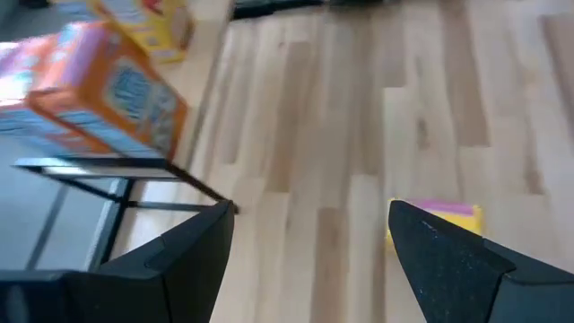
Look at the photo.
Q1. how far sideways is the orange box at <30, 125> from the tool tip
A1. 22.6 centimeters to the left

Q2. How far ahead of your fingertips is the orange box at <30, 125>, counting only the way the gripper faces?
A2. Approximately 13.9 centimeters

